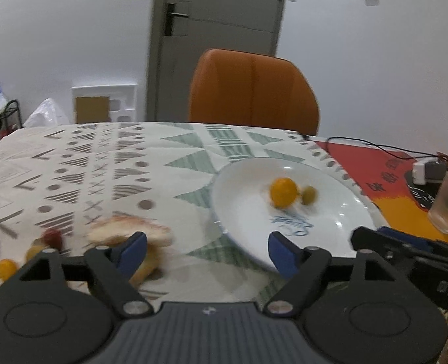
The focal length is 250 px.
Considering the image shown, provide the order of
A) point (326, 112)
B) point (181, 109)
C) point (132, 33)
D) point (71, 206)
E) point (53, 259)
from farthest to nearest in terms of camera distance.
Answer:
1. point (181, 109)
2. point (132, 33)
3. point (326, 112)
4. point (71, 206)
5. point (53, 259)

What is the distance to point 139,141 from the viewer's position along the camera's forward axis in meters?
0.407

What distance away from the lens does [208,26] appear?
1.394 meters

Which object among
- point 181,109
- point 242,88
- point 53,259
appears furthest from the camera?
point 181,109

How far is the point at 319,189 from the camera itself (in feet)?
1.101

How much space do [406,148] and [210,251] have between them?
88.8cm

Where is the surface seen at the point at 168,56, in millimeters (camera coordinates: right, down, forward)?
(-360, -834, 1447)

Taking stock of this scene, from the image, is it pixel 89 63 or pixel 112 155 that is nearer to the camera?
pixel 112 155

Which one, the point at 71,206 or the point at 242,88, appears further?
the point at 242,88

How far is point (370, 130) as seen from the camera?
91.7 centimetres

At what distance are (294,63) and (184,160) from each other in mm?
1379

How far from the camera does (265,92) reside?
79.8 centimetres

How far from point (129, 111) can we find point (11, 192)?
4.768 feet

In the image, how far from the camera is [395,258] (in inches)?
5.07

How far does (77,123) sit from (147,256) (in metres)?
1.615

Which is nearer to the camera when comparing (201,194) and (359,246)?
(359,246)

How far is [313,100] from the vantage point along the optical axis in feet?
2.625

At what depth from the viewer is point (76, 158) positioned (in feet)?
1.115

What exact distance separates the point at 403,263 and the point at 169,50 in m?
1.668

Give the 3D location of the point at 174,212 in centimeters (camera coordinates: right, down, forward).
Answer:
(-5.7, 3.6, 27.8)

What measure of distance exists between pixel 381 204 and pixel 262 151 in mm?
249

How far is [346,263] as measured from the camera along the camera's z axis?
0.087 metres

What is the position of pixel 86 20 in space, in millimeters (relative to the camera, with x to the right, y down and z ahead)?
(-866, -1044, 1144)
